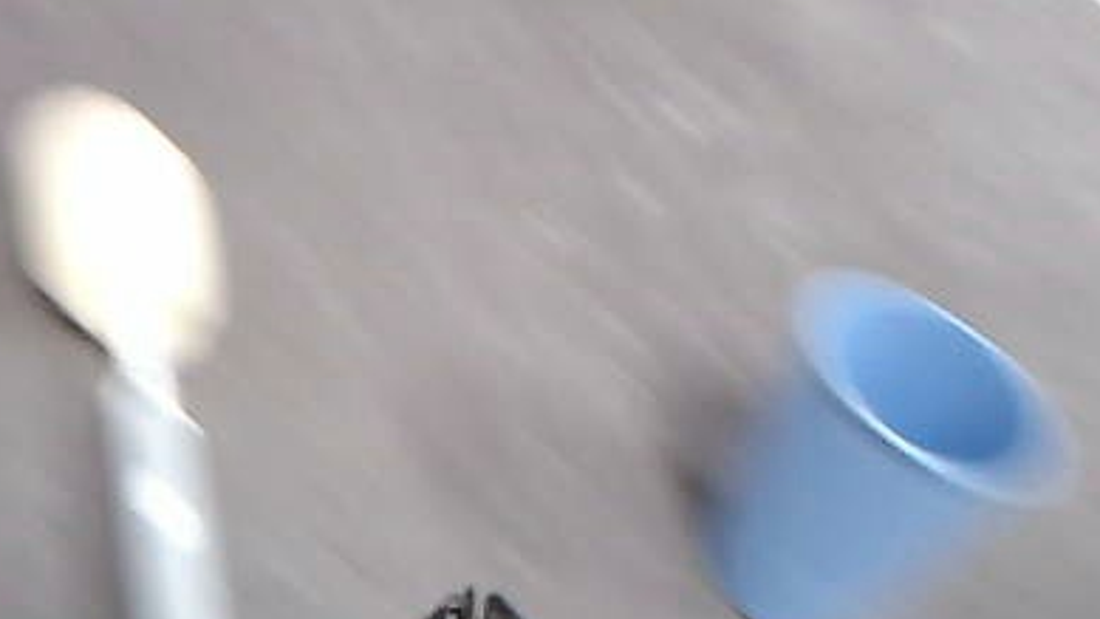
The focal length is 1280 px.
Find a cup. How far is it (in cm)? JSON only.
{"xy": [852, 493], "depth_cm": 38.0}
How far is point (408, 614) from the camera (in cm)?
41.2
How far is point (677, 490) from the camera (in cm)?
49.8
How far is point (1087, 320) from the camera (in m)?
0.702
